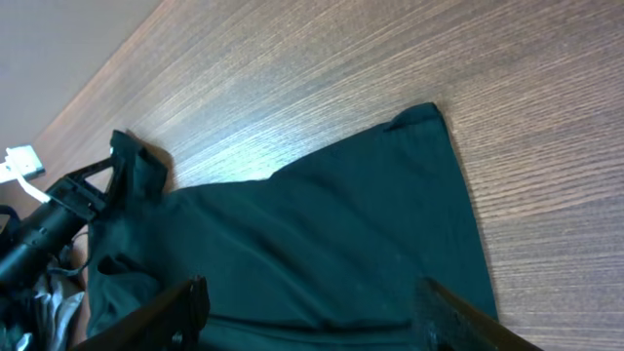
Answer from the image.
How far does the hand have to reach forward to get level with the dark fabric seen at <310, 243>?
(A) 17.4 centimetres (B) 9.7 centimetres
(A) 17.4 centimetres
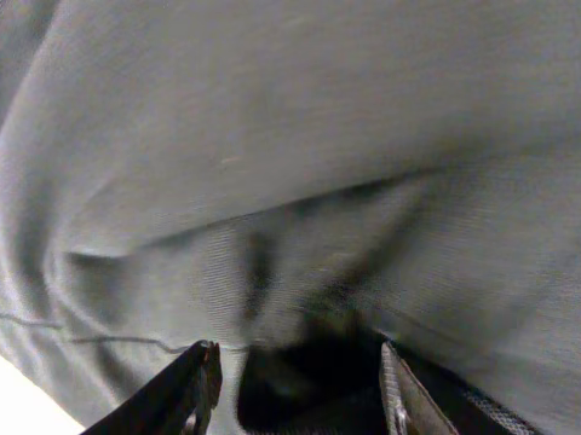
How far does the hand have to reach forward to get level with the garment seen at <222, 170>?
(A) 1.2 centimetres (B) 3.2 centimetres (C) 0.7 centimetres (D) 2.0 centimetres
(B) 3.2 centimetres
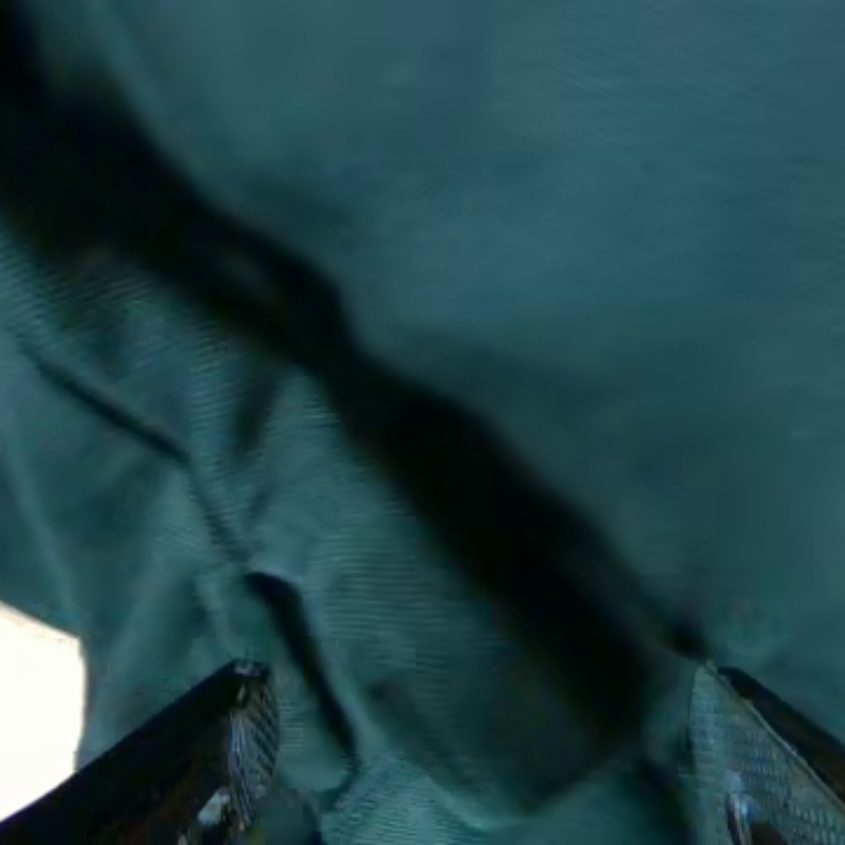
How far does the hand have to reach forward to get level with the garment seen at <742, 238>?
1.6 centimetres
